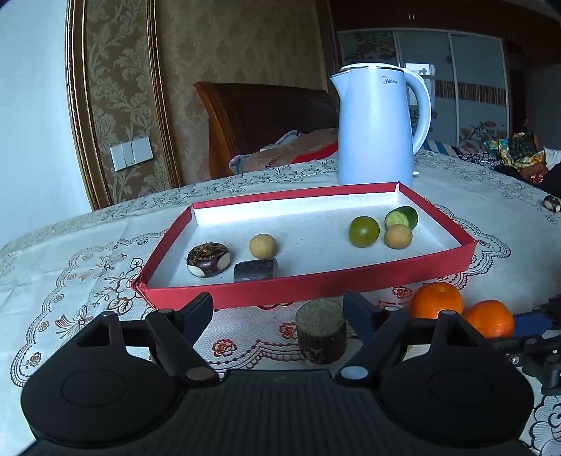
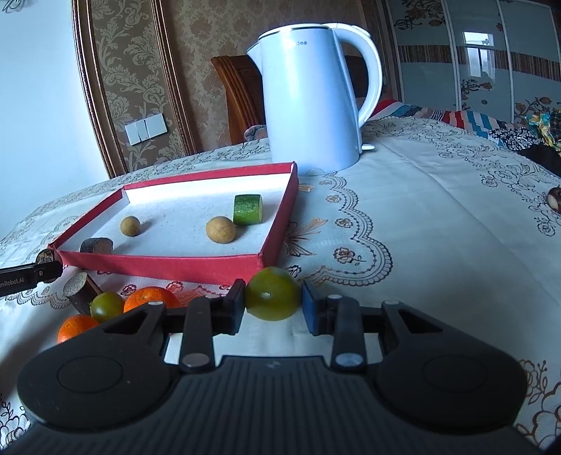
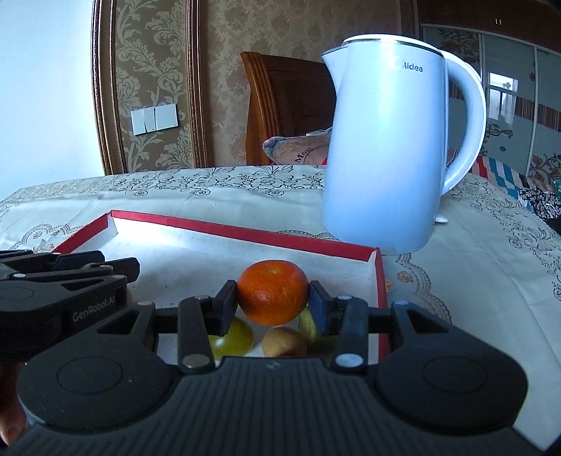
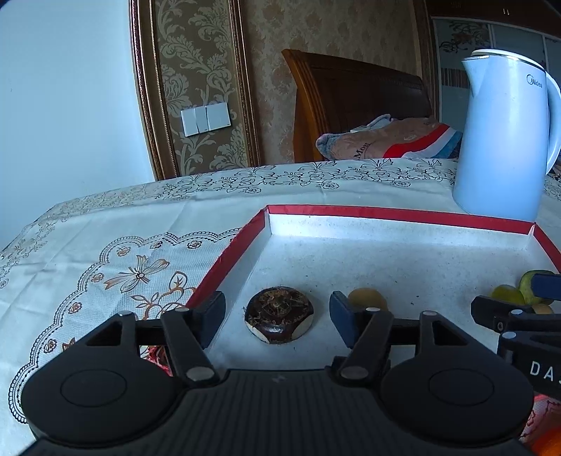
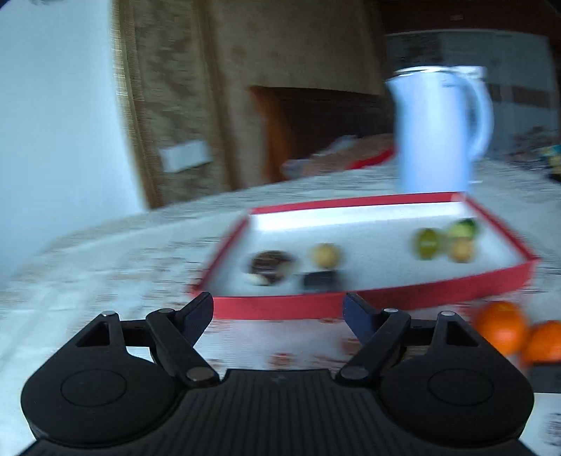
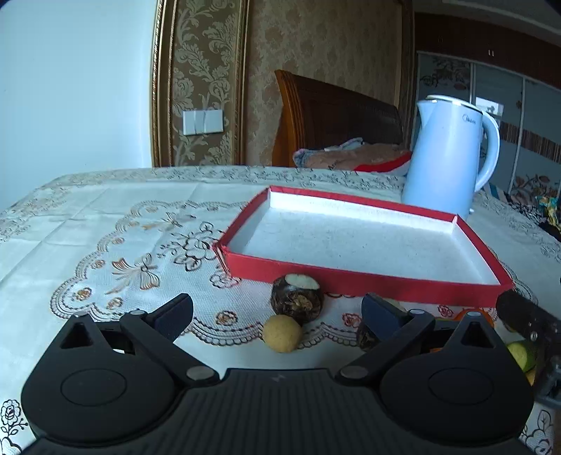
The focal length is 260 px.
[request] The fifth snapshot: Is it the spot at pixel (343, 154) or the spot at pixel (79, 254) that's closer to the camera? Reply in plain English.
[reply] Looks like the spot at pixel (79, 254).
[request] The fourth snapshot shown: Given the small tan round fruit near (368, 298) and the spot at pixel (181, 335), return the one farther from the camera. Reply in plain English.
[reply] the small tan round fruit near (368, 298)
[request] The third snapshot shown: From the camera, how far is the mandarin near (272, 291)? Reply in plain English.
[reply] Around 0.127 m.
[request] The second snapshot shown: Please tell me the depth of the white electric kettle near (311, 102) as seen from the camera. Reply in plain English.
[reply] That's 0.347 m.
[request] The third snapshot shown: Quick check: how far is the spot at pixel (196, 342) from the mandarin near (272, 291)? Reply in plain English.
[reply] The distance is about 0.065 m.
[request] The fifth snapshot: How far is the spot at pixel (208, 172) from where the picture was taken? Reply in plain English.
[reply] The camera is 1.012 m from the spot at pixel (208, 172).
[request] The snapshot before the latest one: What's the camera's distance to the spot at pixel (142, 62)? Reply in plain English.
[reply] Looks like 0.698 m.
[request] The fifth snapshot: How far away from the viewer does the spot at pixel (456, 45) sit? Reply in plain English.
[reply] Approximately 2.115 m.
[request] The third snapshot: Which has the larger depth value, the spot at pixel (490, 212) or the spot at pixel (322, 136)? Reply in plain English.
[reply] It's the spot at pixel (322, 136).
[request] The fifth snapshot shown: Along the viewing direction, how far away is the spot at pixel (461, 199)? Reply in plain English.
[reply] Looks like 0.307 m.
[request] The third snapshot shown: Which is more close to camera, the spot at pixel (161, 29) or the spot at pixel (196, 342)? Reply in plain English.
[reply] The spot at pixel (196, 342) sits closer.
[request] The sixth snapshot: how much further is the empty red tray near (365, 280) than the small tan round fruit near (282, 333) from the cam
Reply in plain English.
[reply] Just about 0.048 m.
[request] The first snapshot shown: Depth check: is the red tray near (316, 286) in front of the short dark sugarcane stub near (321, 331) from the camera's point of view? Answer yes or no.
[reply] No.
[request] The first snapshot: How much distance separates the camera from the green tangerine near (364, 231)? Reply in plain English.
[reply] It's 0.267 m away.
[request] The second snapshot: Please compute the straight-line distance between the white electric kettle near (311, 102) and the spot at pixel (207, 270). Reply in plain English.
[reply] Roughly 0.280 m.
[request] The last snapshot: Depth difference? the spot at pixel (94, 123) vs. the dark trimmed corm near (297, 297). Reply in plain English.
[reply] Roughly 0.470 m.
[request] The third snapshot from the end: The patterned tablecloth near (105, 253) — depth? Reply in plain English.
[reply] It's roughly 0.292 m from the lens.
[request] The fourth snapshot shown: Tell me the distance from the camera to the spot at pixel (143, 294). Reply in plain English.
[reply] Roughly 0.220 m.
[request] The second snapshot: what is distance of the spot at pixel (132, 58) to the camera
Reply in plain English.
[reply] Roughly 0.813 m from the viewpoint.
